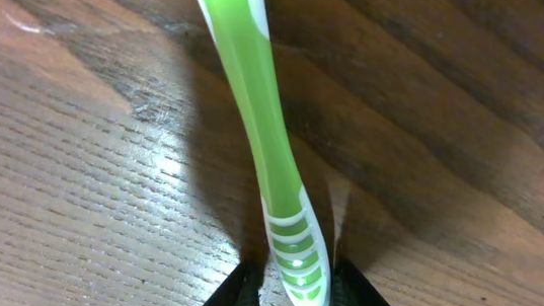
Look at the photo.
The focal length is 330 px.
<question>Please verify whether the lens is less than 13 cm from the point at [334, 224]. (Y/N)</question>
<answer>Y.</answer>
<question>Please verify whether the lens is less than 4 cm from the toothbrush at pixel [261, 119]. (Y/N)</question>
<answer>N.</answer>
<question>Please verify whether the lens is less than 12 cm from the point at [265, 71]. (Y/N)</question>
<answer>Y.</answer>
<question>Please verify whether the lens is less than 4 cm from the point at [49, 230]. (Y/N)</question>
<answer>N.</answer>
